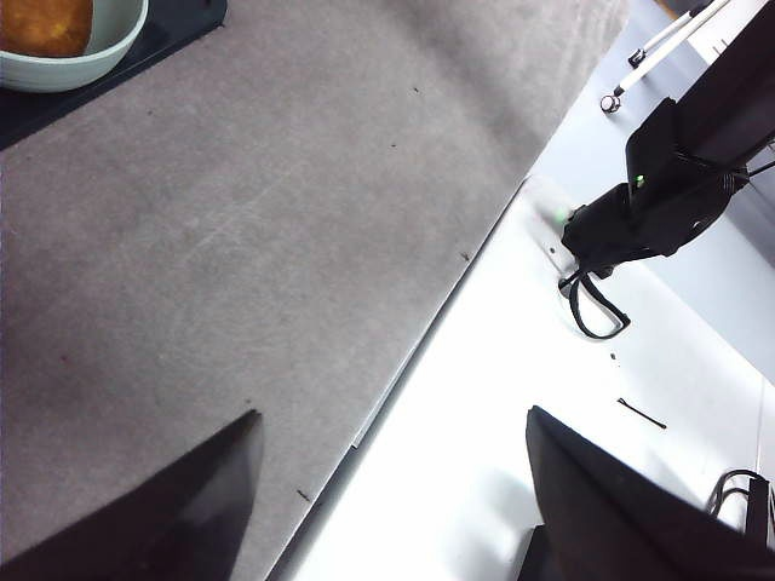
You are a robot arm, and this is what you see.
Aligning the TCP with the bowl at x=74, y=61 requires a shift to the left.
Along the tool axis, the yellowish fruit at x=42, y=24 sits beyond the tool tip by 8.8 in.
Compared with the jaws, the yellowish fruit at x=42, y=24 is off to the left.
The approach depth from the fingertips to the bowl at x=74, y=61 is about 8.2 in.
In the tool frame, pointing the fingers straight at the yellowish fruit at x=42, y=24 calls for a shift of 7.6 in to the left and 4.0 in up.
